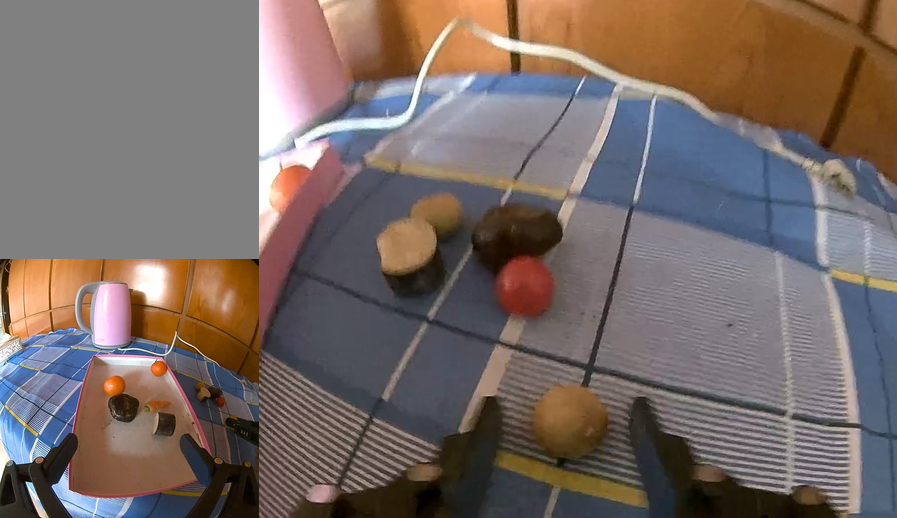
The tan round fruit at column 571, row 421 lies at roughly 4.1 inches from the camera.
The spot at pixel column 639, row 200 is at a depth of 8.5 inches.
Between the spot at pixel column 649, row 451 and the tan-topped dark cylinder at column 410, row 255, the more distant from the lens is the tan-topped dark cylinder at column 410, row 255.
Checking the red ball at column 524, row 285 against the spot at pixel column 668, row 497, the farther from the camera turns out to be the red ball at column 524, row 285.
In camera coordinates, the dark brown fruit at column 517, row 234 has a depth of 6.3 inches.
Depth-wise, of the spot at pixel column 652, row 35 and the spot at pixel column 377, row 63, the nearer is the spot at pixel column 652, row 35.
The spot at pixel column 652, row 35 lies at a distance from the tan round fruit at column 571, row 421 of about 14.9 inches.
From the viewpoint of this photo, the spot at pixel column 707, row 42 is 12.2 inches away.
